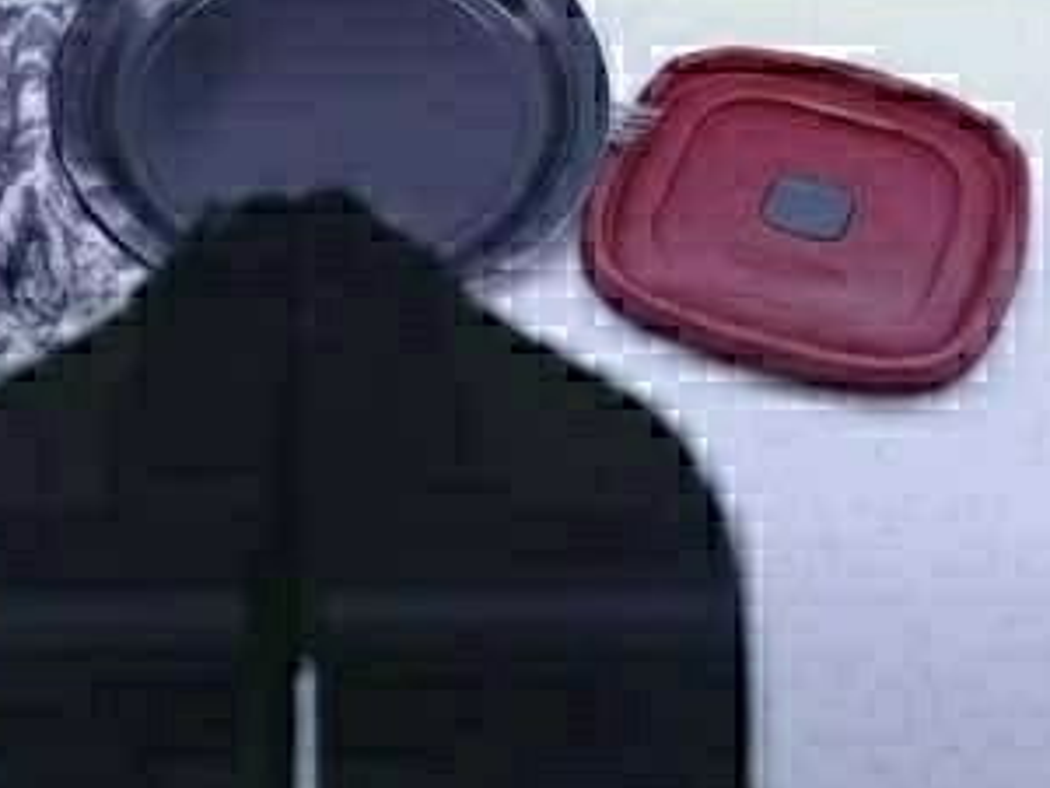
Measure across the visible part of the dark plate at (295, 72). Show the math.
Actual span ≈ 21.3 cm
Edges: (54, 67), (607, 79)
Span in the image = sqrt((607 - 54)^2 + (79 - 67)^2) = 553 px
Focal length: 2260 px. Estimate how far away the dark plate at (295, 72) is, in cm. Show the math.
Depth = focal length * actual span / span in the image = 2260 * 21.3 / 553 = 87.0 cm
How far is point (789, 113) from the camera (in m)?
0.87
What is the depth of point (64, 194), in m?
0.82
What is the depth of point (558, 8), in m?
0.89
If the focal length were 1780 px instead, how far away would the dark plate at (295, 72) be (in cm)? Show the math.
Depth = focal length * actual span / span in the image = 1780 * 21.3 / 553 = 68.6 cm
